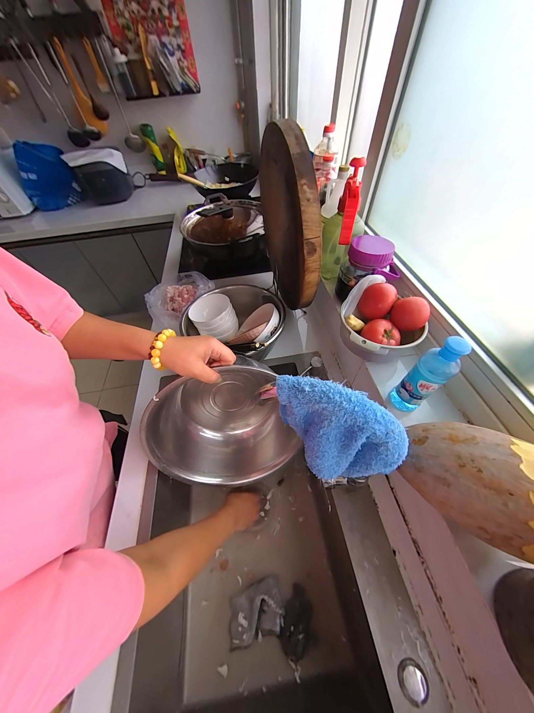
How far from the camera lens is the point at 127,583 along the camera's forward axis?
0.240 metres

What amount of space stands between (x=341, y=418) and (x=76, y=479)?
26.3 centimetres

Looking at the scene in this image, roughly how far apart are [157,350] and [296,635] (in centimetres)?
60.3

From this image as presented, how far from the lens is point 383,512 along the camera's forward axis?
0.422m

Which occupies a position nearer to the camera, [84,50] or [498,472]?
[498,472]

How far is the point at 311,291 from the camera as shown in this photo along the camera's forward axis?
1.720 ft

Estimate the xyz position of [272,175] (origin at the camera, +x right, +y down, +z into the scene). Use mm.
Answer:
(13, -424, 530)

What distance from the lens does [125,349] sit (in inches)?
13.55

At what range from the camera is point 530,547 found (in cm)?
22.7

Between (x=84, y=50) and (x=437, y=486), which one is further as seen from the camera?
(x=84, y=50)

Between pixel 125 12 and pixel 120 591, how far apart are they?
236.8 centimetres

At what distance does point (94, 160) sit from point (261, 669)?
2.187 m

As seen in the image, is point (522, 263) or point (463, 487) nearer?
point (463, 487)

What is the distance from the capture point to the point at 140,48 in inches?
48.88

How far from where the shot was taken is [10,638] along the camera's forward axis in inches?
5.70

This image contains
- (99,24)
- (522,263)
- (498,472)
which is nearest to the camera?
(498,472)

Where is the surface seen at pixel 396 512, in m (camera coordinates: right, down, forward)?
(0.241, 0.289, 0.421)

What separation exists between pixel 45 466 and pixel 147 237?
1.622m

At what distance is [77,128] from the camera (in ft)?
4.488

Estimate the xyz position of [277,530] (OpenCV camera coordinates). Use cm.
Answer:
(2.5, 42.5, 55.1)

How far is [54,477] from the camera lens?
19.7cm

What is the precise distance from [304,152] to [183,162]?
1.611 m

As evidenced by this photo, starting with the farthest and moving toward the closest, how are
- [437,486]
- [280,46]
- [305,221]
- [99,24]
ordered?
[99,24]
[280,46]
[305,221]
[437,486]
